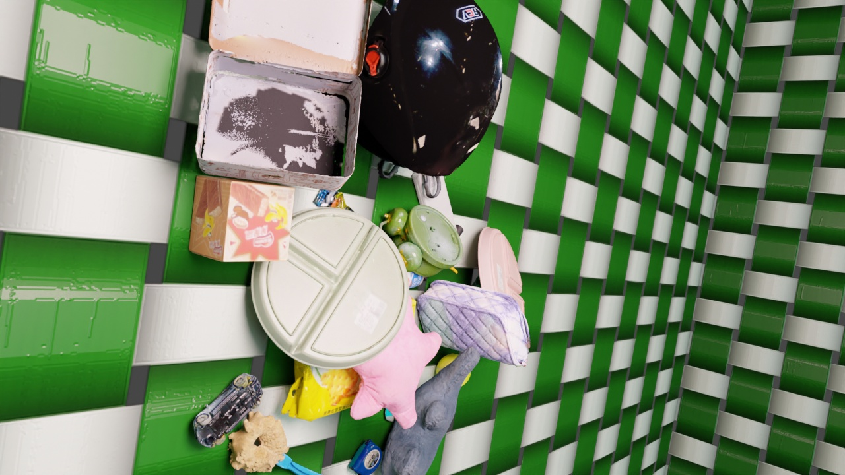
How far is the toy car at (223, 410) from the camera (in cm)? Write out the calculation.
Edge pixels: (258, 379), (197, 441)
Physical span ≈ 11.3 cm
Apparent span = √((258 − 197)² + (441 − 379)²) = 87 px
Focal length ≈ 610 px
Distance = focal length × physical span ÷ apparent span = 610 × 11.3 ÷ 87 = 79.2 cm
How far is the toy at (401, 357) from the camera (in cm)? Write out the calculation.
Edge pixels: (408, 302), (370, 416)
Physical span ≈ 17.8 cm
Apparent span = √((408 − 370)² + (416 − 302)²) = 120 px
Distance = focal length × physical span ÷ apparent span = 610 × 17.8 ÷ 120 = 90.5 cm
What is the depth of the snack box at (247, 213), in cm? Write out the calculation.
Edge pixels: (191, 218), (292, 218)
Physical span ≈ 12.3 cm
Apparent span = 292 − 191 = 101 px
Distance = focal length × physical span ÷ apparent span = 610 × 12.3 ÷ 101 = 74.3 cm
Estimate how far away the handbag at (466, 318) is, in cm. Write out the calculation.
Edge pixels: (417, 305), (529, 335)
Physical span ≈ 20.5 cm
Apparent span = √((529 − 417)² + (335 − 305)²) = 116 px
Distance = focal length × physical span ÷ apparent span = 610 × 20.5 ÷ 116 = 107.8 cm
